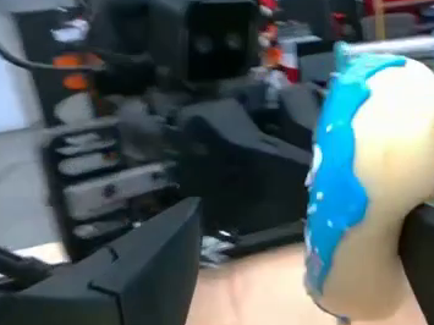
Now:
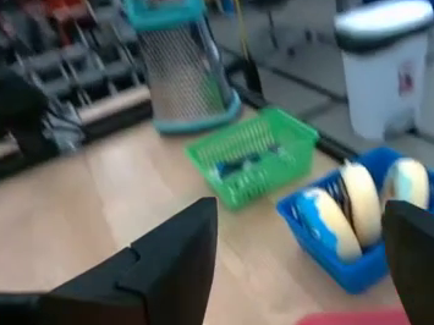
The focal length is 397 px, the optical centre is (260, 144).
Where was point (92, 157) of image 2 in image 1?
[239, 275]
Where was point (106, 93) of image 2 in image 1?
hidden
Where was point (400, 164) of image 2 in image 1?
out of view
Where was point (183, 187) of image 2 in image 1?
out of view
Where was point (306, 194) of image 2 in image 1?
out of view
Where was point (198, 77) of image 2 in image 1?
hidden
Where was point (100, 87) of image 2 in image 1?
hidden
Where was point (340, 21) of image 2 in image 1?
out of view
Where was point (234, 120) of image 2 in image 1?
out of view
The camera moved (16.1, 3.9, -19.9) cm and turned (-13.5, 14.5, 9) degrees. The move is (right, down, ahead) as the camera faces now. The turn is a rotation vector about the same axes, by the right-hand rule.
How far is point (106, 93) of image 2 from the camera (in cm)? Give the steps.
In image 1: hidden, so can't triangulate
Estimated depth ≈ 225.6 cm
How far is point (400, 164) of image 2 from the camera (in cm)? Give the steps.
In image 1: out of view, so can't triangulate
Estimated depth ≈ 39.1 cm
